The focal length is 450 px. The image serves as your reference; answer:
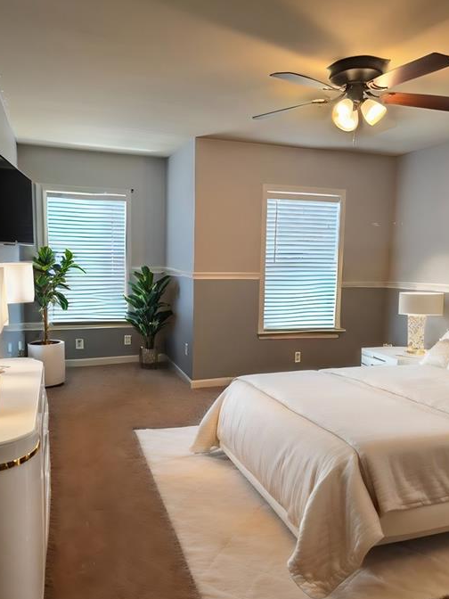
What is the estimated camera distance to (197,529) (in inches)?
98.3

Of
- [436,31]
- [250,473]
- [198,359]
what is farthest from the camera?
[198,359]

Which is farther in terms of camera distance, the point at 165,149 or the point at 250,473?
the point at 165,149

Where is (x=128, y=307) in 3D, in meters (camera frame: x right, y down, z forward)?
(-1.25, 0.11, 5.97)

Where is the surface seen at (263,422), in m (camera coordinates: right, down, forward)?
(0.23, 0.72, 2.68)

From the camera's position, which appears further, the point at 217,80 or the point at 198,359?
the point at 198,359

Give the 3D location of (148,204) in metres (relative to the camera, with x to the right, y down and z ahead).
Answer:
(-1.00, -1.25, 5.95)

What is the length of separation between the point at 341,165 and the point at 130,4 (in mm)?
3622

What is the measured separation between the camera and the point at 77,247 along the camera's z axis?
566cm

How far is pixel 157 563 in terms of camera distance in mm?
2221

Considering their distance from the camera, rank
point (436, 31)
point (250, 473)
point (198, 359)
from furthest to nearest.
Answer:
1. point (198, 359)
2. point (250, 473)
3. point (436, 31)

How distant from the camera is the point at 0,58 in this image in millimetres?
2786

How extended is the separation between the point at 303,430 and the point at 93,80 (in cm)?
266

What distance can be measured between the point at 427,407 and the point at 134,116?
10.7 ft

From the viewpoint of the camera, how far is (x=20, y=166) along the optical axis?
17.3 feet

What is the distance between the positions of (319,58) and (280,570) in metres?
2.78

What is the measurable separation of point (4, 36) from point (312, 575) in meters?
3.14

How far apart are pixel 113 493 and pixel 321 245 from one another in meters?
3.59

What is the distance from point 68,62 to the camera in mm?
2825

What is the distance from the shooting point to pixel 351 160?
5.28 metres

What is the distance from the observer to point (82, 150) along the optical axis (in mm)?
5501

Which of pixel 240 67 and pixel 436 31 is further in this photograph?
pixel 240 67

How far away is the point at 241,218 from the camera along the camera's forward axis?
4.94 m
